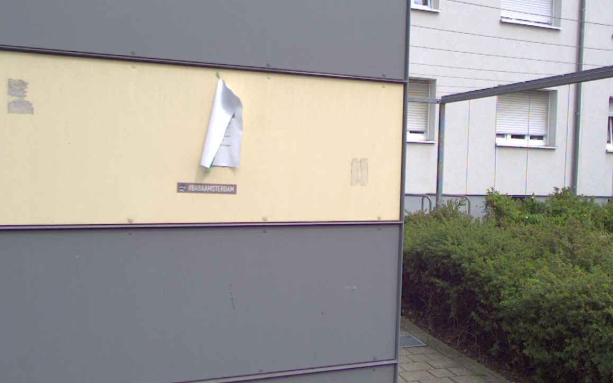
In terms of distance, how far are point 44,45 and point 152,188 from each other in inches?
21.6

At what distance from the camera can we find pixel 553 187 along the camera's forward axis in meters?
11.9

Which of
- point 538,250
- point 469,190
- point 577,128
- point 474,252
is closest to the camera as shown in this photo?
point 474,252

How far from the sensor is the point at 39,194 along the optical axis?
1648mm

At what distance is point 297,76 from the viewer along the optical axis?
1.96m

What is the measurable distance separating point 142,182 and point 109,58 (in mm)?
397

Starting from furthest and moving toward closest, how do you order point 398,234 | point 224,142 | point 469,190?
1. point 469,190
2. point 398,234
3. point 224,142

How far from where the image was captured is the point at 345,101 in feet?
6.55

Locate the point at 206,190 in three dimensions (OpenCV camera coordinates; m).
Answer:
(-0.35, -0.01, 1.84)

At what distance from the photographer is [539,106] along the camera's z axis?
12.7m

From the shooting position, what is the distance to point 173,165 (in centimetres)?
176

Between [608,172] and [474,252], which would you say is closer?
[474,252]

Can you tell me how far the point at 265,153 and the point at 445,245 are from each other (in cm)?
297

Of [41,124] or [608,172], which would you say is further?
[608,172]

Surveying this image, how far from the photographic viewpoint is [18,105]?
5.33 ft

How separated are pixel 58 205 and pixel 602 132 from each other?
47.3 feet

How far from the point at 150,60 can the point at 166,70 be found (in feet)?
0.19

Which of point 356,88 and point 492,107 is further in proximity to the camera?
point 492,107

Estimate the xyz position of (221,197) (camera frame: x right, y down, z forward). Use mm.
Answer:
(-299, 17, 1832)

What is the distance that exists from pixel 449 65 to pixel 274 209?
416 inches

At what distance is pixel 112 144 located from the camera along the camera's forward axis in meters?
1.68

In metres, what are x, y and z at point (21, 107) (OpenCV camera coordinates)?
(-0.92, -0.26, 1.69)

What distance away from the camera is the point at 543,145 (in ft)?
41.1
